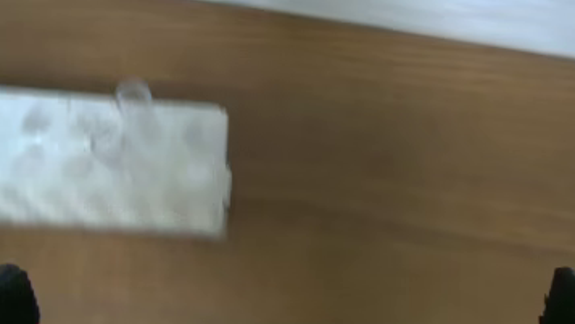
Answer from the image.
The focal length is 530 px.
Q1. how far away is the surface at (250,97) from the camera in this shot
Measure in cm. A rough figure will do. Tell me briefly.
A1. 40 centimeters.

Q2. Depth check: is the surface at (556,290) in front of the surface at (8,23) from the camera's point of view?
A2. Yep

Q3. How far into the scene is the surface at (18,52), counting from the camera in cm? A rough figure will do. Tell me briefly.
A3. The surface at (18,52) sits about 39 centimeters away.

